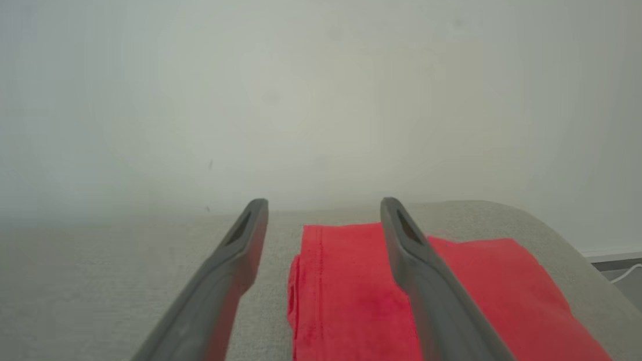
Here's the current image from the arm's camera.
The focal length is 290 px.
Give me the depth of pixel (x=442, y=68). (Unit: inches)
Close to 15.5 in.
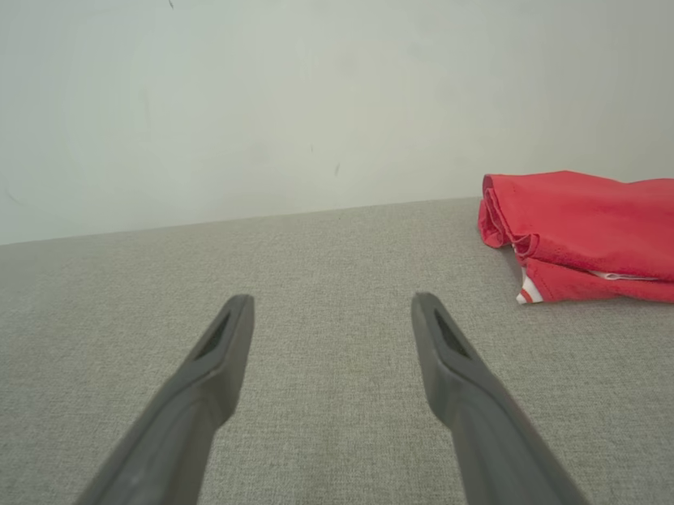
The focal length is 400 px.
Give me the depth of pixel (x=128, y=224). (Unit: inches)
Close to 26.5 in.
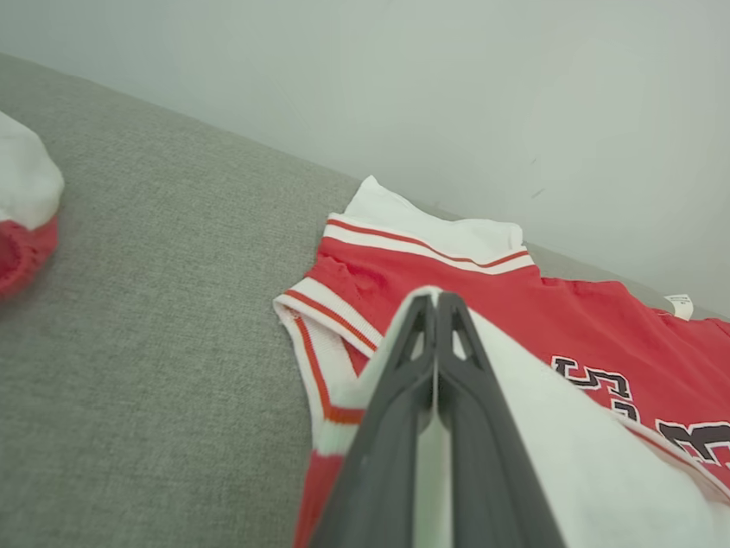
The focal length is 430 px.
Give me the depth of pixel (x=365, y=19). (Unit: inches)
Close to 15.9 in.
